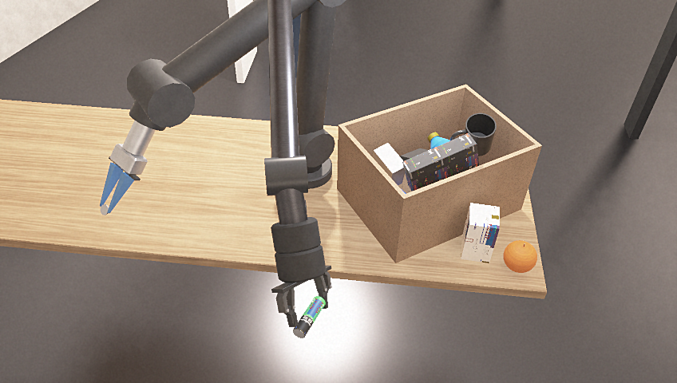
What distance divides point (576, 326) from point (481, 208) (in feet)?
3.324

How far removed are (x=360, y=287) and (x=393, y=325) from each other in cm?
20.7

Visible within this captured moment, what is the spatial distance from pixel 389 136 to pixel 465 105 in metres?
0.240

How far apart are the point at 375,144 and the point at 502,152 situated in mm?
335

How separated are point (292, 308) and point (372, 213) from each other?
0.644m

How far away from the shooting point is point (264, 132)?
1.821 meters

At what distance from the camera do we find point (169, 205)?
62.38 inches

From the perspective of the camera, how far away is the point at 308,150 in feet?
5.067

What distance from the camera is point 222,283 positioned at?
7.466ft

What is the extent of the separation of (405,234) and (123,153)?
0.659m

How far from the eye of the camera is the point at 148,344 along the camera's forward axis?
2079mm

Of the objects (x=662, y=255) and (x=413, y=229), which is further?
(x=662, y=255)

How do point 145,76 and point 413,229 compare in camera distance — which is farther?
point 413,229

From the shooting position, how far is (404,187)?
1647 mm

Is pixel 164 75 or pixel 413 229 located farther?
pixel 413 229

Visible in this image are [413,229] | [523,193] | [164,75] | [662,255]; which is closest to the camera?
[164,75]

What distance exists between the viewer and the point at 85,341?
2.082m

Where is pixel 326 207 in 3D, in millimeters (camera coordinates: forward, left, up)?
(1590, 33, -42)

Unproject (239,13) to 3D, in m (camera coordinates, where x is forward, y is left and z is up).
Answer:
(1.269, 0.212, 0.379)

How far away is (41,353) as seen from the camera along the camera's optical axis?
2.047 metres

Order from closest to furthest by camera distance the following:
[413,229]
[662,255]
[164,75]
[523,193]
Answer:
1. [164,75]
2. [413,229]
3. [523,193]
4. [662,255]

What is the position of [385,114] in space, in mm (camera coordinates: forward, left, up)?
(1533, -120, 199)

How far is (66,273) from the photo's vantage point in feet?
7.545
